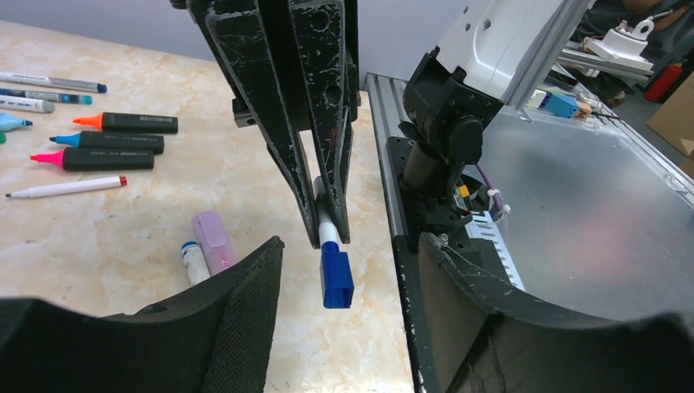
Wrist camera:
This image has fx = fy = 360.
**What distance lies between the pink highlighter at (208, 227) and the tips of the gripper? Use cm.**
19.7 centimeters.

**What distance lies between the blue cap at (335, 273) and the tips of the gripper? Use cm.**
1.6 centimeters.

